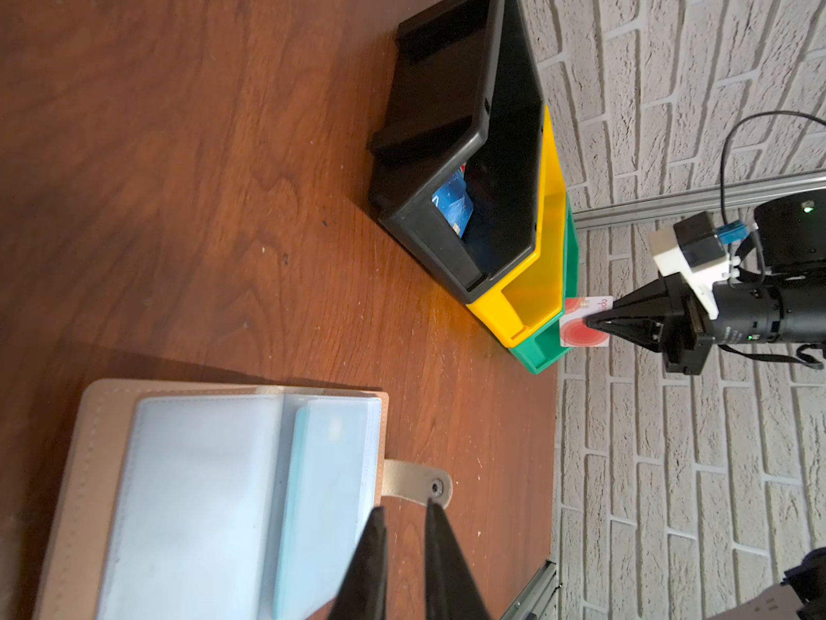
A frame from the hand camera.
Work out how much the end effector should move sideways and vertically to point at the card holder seen at (98, 455). -> Left by 3.8 in, then up by 0.1 in.
Compute the depth of the card holder seen at (98, 455) in camera coordinates. -> 4.3 in.
